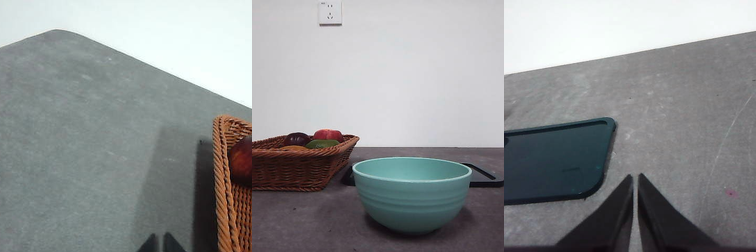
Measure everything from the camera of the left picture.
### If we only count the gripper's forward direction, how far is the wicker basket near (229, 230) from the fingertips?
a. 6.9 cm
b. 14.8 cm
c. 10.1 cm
c. 10.1 cm

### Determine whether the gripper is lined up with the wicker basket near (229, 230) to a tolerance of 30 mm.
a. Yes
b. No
b. No

